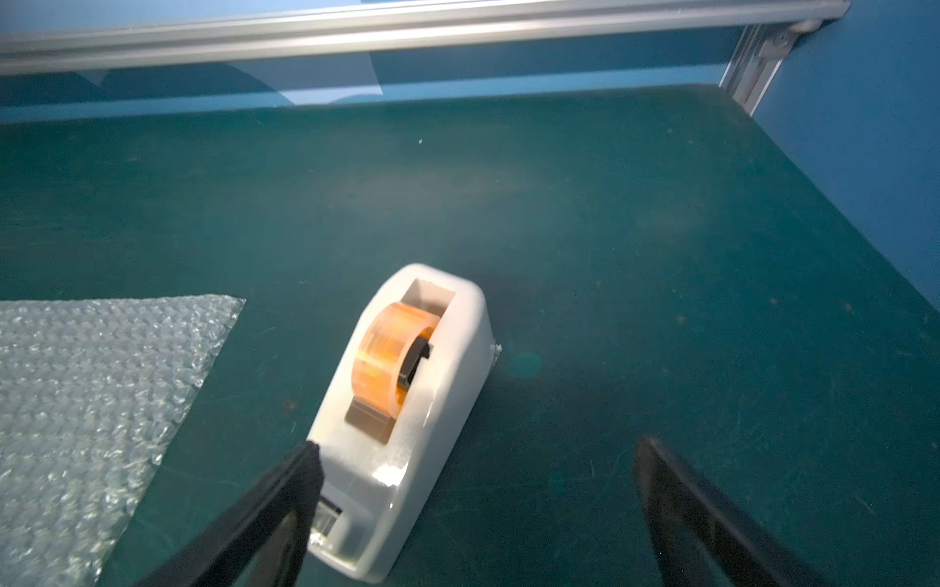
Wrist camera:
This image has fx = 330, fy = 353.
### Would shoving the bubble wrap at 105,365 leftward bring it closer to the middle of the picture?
no

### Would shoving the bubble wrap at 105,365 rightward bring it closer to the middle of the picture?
yes

